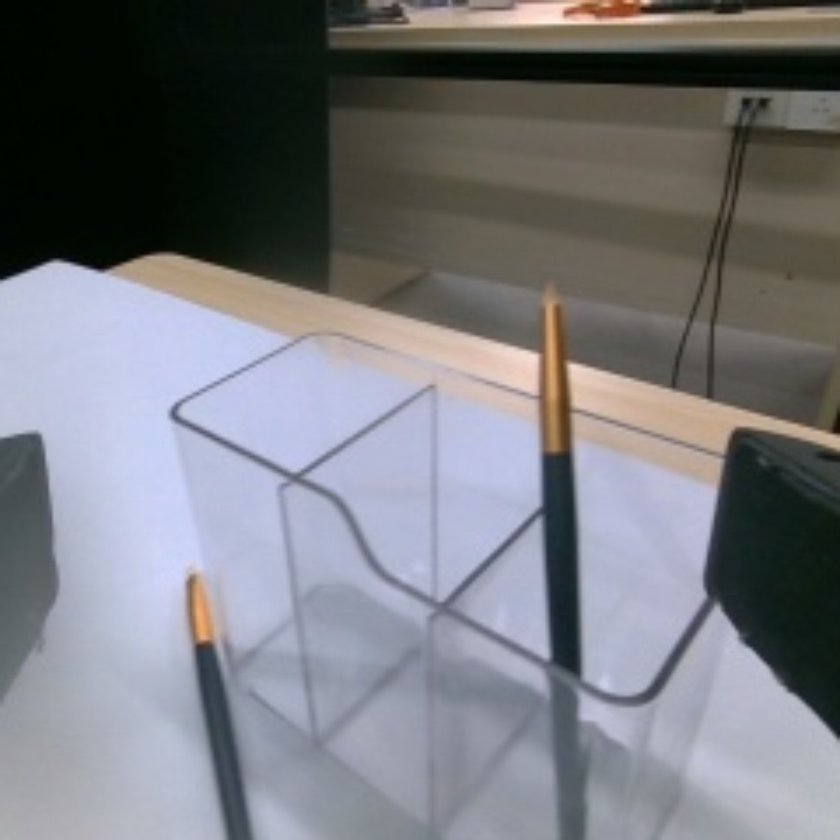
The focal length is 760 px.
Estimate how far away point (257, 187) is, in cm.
130.0
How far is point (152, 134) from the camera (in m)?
1.22
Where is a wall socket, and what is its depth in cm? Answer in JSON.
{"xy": [817, 113], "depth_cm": 111.4}
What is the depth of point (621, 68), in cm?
93.7
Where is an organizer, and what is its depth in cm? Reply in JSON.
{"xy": [358, 453], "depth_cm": 19.1}
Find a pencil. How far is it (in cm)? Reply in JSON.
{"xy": [204, 635], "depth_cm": 25.9}
